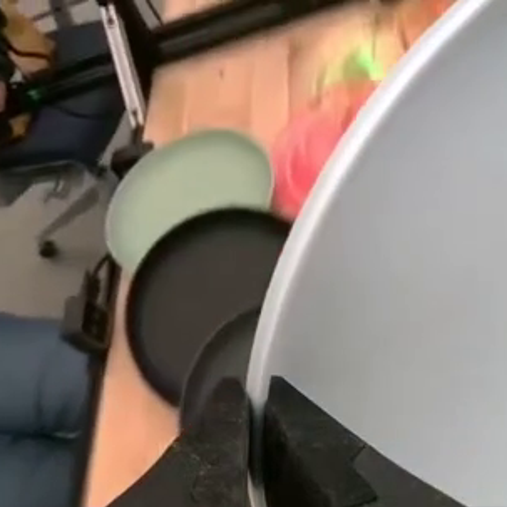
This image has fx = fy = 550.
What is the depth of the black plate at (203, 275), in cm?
50.4
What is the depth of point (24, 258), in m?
1.890
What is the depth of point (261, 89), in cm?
66.9
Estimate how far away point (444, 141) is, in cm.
11.0
